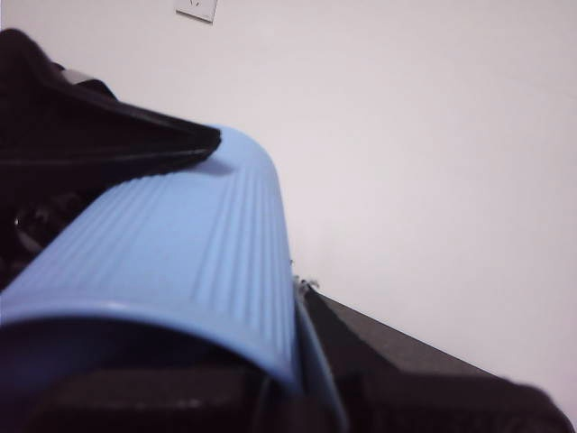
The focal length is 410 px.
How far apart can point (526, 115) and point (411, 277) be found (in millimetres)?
370

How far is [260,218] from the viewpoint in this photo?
0.123 metres

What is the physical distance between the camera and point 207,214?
112 millimetres

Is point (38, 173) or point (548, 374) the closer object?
point (38, 173)

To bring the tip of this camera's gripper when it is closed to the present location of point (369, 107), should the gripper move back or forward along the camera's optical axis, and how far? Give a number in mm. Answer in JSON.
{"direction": "forward", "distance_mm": 633}

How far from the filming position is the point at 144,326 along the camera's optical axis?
13.0cm

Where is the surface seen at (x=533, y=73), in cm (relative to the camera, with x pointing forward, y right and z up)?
(68.5, 39.8, 23.8)

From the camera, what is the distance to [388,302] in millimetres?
884

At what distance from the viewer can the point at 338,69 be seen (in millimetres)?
761

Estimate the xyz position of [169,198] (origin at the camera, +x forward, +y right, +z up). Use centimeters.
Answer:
(11.5, -3.6, 0.5)

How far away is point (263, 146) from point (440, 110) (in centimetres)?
35.0

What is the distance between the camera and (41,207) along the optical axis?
13.6 centimetres

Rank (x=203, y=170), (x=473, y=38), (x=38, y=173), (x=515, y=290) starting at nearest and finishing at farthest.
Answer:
(x=38, y=173) → (x=203, y=170) → (x=473, y=38) → (x=515, y=290)

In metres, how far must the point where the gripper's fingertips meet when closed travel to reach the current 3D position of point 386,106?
0.685

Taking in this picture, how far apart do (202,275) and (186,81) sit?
84.1cm

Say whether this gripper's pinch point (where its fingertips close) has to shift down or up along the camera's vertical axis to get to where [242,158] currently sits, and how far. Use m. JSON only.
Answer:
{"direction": "up", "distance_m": 0.048}

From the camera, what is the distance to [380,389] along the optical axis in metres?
0.056

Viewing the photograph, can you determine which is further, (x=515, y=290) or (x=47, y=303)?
(x=515, y=290)

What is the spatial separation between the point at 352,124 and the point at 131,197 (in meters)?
0.709

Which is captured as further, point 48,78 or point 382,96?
point 382,96

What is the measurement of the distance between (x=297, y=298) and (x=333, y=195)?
731mm

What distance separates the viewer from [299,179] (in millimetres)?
851

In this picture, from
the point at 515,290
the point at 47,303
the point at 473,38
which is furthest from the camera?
the point at 515,290

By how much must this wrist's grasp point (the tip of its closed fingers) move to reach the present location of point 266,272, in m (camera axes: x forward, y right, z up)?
(-0.031, -0.007, 0.011)

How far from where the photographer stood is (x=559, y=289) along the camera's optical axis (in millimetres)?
773

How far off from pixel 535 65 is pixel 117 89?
2.696 ft

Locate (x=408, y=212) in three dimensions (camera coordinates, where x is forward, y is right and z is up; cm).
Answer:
(80.7, 22.4, 0.5)
